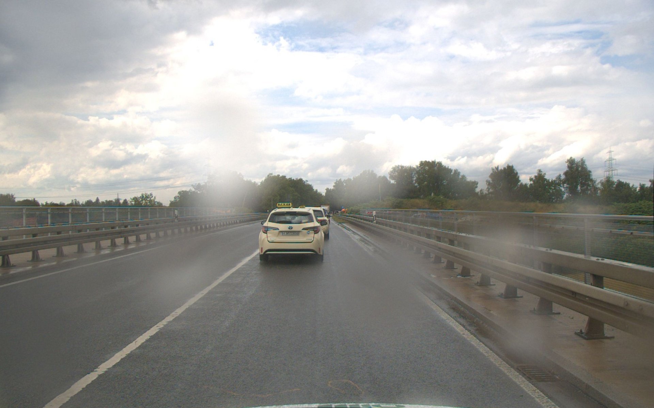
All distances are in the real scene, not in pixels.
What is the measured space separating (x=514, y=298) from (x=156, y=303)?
217 inches

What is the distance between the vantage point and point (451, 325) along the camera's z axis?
722cm

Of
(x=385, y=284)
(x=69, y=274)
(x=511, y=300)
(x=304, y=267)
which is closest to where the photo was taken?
(x=511, y=300)

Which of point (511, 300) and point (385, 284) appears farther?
point (385, 284)

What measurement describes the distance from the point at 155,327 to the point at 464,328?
387 cm

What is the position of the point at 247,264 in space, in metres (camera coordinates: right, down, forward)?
(-2.20, 1.56, 14.17)

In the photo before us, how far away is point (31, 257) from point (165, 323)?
32.6 ft

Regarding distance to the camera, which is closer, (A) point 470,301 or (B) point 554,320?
(B) point 554,320

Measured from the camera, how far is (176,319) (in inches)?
285

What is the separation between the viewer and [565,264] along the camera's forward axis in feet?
22.1

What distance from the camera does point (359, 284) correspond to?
422 inches

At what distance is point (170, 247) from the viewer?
2004cm

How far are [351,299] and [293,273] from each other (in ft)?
11.8

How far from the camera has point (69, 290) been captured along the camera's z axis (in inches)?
380

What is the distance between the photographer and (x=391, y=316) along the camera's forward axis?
769 cm

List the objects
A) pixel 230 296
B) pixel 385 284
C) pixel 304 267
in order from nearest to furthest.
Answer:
pixel 230 296, pixel 385 284, pixel 304 267

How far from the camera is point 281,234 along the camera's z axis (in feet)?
45.8

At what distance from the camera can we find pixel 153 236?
82.8 feet

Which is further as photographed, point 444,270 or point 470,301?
point 444,270

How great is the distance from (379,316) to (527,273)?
2.06 metres

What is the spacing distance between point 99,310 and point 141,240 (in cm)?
1483

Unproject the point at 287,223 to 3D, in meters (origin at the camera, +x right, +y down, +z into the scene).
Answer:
(-1.15, 0.57, 14.26)

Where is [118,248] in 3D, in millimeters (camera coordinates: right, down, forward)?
(-7152, 1530, 18353)
